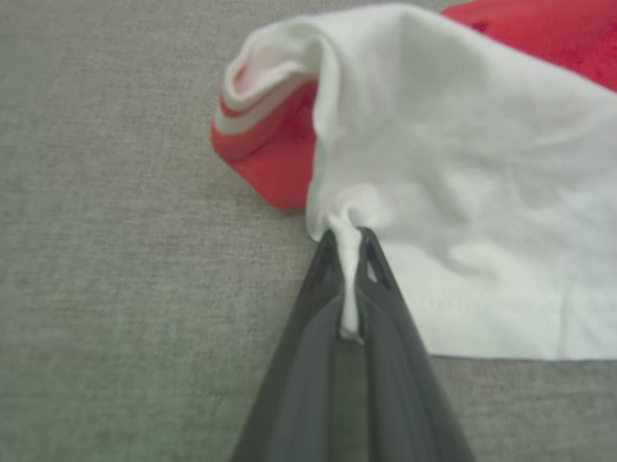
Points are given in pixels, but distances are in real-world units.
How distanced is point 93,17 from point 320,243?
158 mm

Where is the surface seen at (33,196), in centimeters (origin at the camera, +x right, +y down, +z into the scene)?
(-8.1, -1.0, 11.0)

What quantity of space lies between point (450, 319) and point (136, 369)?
0.079 metres

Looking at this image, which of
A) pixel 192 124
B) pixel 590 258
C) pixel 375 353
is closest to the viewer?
pixel 375 353

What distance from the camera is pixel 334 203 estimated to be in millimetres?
95

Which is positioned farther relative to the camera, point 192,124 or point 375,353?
point 192,124

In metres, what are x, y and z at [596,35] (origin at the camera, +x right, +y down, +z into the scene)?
(0.103, -0.071, 0.104)

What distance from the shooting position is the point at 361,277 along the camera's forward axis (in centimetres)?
8.1

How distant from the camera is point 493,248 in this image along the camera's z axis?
9.2cm

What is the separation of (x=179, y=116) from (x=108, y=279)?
0.200ft

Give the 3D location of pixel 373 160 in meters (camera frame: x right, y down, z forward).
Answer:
(0.017, -0.018, 0.087)

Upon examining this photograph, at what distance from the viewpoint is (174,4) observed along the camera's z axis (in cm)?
16.7

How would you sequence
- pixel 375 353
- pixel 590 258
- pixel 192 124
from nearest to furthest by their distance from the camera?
pixel 375 353
pixel 590 258
pixel 192 124

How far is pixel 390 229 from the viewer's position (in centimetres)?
9.6

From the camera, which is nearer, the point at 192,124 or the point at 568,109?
the point at 568,109

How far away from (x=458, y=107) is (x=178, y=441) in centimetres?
9.9

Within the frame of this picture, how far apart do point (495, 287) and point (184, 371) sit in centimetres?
8.3

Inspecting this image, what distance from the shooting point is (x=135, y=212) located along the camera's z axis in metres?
0.107

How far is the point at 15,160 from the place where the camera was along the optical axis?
0.385ft

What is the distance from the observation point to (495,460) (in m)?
0.076

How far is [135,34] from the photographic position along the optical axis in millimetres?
153

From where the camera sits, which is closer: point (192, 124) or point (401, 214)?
point (401, 214)

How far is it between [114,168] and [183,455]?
0.084 metres
